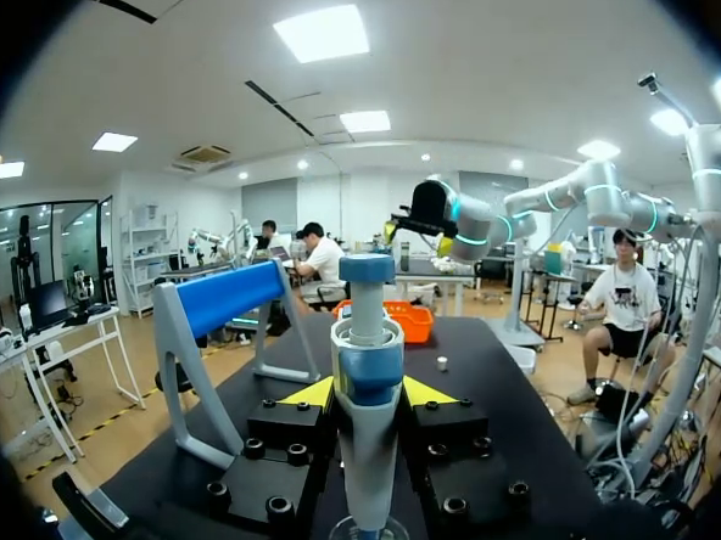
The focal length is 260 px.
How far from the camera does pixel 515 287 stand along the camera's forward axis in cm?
235.9

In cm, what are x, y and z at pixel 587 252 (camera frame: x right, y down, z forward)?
(517.8, -48.9, 421.4)

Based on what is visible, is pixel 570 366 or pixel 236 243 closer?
pixel 570 366

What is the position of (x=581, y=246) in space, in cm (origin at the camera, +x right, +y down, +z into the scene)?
(504.9, -62.6, 431.3)

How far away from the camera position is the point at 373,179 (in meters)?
5.353

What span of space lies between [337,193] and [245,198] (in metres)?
2.380

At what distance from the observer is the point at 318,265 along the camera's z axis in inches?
99.64

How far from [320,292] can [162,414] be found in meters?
1.839

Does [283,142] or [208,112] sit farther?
[283,142]

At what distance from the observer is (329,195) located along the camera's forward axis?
554.3 centimetres

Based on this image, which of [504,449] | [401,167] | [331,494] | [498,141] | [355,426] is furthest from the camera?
[401,167]

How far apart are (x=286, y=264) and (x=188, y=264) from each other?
321.3cm

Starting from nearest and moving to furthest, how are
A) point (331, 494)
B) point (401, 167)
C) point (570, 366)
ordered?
point (331, 494), point (570, 366), point (401, 167)

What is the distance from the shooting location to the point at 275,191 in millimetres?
5690

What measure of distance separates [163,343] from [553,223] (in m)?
6.767

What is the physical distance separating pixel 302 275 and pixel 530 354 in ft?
6.922

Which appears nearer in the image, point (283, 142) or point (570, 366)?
point (570, 366)

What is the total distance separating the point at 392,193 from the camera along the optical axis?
5.385m

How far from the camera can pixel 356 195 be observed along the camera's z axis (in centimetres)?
543.1

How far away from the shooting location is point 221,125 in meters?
2.609

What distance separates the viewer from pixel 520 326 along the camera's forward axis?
242.7cm

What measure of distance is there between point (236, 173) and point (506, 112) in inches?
190.36

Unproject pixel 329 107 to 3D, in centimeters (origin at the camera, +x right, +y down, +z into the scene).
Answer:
(-37.7, -194.5, 263.5)
